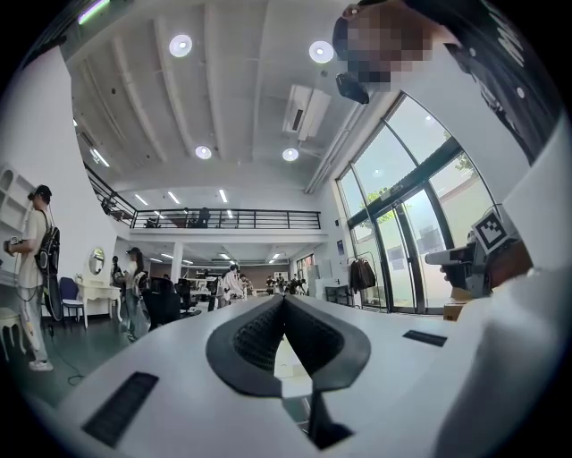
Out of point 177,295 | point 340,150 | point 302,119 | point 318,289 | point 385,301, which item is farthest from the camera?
point 318,289

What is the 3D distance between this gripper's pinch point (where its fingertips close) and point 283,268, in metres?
7.75

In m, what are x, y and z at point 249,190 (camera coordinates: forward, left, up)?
(5.458, 1.375, 1.647)

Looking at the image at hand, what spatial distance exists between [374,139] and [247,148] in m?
4.68

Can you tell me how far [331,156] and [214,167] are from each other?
4.84 metres

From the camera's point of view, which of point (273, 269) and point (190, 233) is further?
point (273, 269)

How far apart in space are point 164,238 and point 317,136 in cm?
667.0

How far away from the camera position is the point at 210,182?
5.19 m

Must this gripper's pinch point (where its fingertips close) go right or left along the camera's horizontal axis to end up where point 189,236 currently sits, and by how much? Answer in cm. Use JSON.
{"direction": "left", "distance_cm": 321.4}

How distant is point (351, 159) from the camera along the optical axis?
386.3 cm

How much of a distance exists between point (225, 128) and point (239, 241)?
4.26 m

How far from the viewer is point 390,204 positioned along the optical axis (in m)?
2.61

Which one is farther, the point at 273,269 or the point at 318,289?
the point at 273,269

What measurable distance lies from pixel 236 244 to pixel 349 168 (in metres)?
4.80

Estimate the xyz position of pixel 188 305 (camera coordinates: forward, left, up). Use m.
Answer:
(2.867, 2.500, -2.022)

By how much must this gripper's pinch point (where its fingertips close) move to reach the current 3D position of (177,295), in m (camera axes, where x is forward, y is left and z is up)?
(0.997, 1.098, -0.636)

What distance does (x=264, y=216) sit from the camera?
5160mm

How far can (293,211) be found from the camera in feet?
17.48

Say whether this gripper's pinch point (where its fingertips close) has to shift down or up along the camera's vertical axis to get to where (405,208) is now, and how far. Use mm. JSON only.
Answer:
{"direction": "up", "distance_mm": 496}

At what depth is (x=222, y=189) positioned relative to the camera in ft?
17.73

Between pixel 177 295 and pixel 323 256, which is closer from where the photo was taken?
pixel 177 295

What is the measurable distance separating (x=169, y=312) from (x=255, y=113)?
17.637 feet

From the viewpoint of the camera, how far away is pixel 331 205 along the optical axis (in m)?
4.72

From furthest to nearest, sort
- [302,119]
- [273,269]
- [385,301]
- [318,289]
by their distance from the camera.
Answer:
[273,269] → [318,289] → [302,119] → [385,301]

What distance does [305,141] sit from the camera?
458.5 cm

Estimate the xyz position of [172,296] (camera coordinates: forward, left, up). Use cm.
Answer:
(108.4, 113.5, -69.8)

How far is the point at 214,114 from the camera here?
341.1 cm
